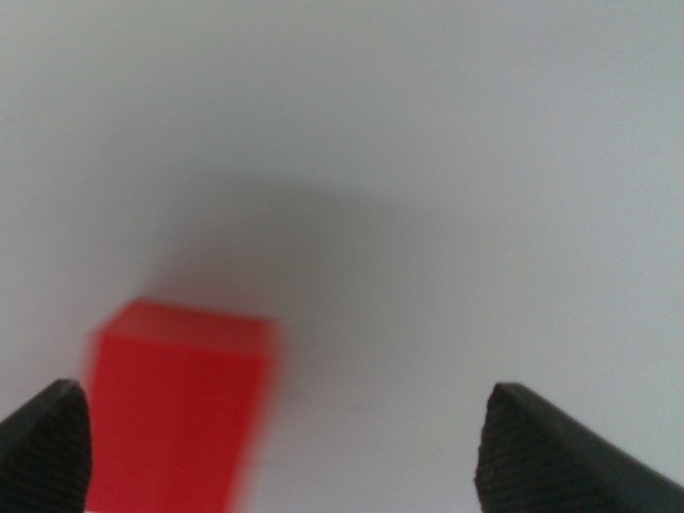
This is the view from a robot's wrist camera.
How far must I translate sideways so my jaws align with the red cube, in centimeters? left: 2.5cm
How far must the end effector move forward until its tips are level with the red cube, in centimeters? 4.9cm
